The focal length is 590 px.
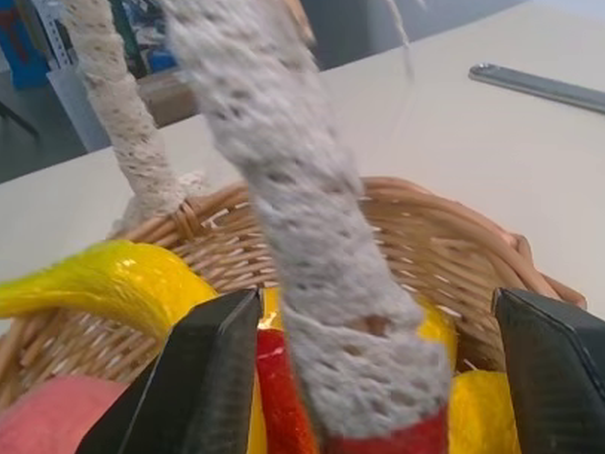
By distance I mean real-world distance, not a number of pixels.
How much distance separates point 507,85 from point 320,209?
0.514 meters

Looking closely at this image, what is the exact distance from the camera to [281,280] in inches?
3.12

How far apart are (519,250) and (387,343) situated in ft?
0.433

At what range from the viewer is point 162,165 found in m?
0.249

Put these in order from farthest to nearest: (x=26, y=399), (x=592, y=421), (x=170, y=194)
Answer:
(x=170, y=194), (x=26, y=399), (x=592, y=421)

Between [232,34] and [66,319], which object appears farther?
[66,319]

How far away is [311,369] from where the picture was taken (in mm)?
79

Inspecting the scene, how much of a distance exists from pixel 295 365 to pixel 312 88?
0.037m

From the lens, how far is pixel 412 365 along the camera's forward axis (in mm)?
78

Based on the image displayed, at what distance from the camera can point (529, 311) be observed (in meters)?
0.084

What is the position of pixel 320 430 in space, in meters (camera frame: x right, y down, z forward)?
(0.003, 0.029, 0.082)

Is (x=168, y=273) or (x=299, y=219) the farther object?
(x=168, y=273)

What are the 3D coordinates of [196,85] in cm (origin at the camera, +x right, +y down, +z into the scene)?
(-1.3, -1.7, 7.5)

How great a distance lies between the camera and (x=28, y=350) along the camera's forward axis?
0.219 meters

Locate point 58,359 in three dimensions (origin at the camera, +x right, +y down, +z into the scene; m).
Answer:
(-0.093, 0.051, 0.227)

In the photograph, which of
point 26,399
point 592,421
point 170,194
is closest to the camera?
point 592,421

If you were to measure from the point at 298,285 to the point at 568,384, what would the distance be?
0.036 metres

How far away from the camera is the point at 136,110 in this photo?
9.20 inches

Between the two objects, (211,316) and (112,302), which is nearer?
(211,316)

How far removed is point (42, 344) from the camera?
223mm

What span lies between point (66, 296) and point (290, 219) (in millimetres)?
155

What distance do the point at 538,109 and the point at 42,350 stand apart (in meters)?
0.426

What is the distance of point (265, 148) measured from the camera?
7.5 centimetres
